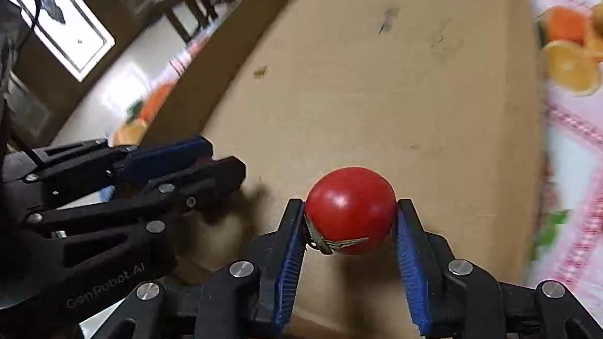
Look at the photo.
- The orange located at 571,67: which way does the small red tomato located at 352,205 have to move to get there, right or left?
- Right.
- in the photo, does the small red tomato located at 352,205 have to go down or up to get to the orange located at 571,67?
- Up.
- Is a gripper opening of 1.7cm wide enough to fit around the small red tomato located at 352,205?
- No.
